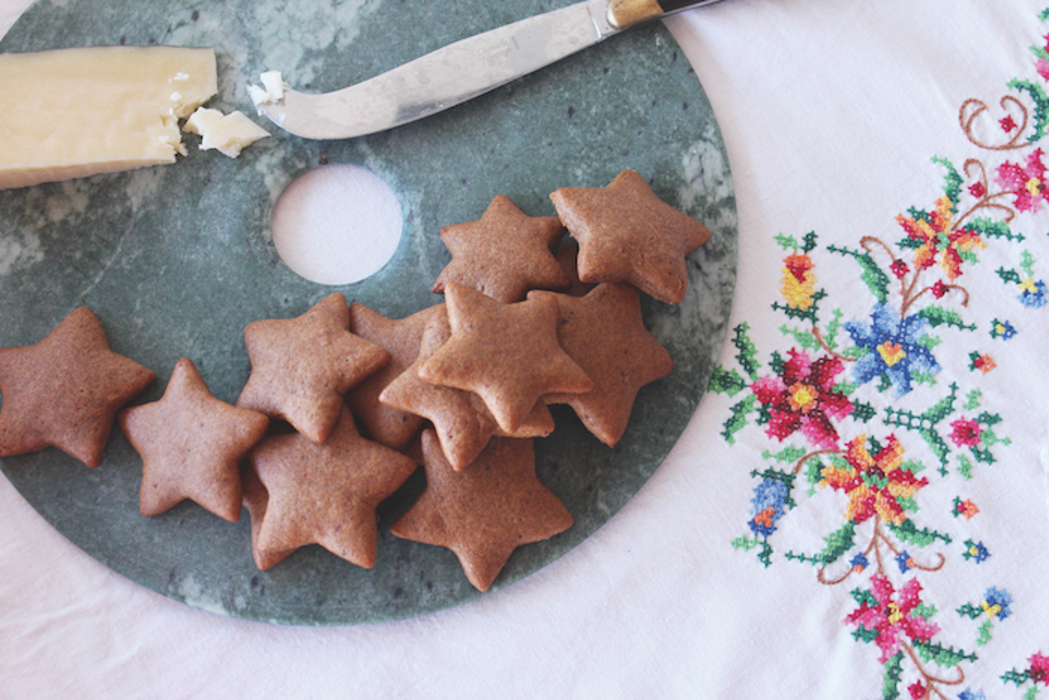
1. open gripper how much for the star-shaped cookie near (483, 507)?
About 2.1in.
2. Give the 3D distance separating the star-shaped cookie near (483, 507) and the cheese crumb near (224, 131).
About 6.2in.
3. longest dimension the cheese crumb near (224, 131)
About 1.1in.
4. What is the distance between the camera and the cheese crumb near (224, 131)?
About 15.0in.
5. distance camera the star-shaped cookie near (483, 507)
About 14.0in.
